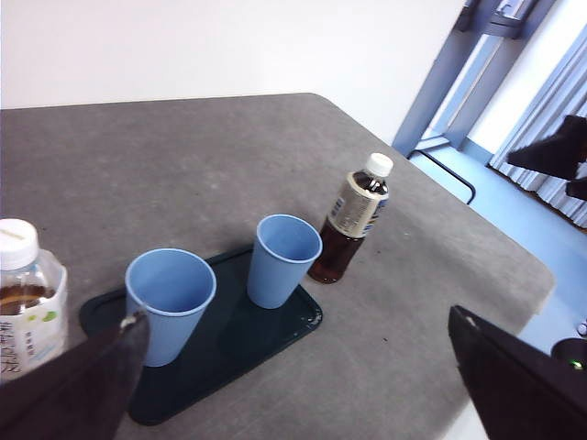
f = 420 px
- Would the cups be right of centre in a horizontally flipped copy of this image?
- Yes
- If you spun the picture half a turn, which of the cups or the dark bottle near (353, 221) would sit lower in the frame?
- The dark bottle
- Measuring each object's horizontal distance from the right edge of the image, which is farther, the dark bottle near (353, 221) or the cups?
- The cups
